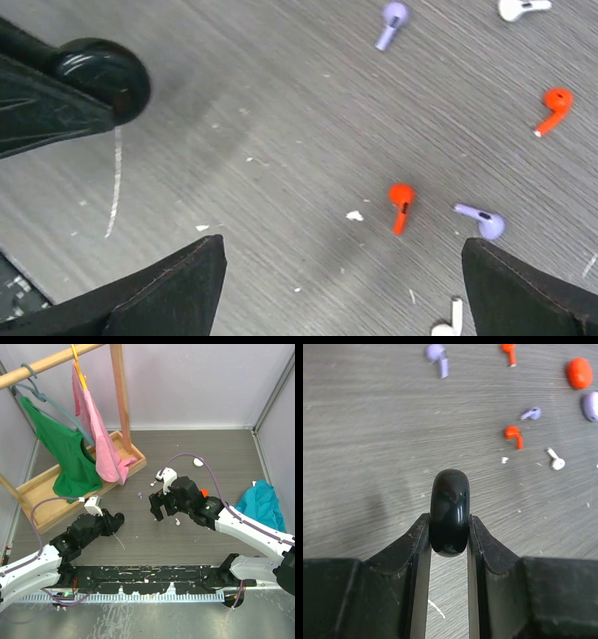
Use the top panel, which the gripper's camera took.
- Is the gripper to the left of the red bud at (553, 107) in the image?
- Yes
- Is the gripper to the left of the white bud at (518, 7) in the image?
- Yes
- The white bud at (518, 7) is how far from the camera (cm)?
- ~27.5 cm
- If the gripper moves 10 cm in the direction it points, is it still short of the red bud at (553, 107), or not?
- Yes
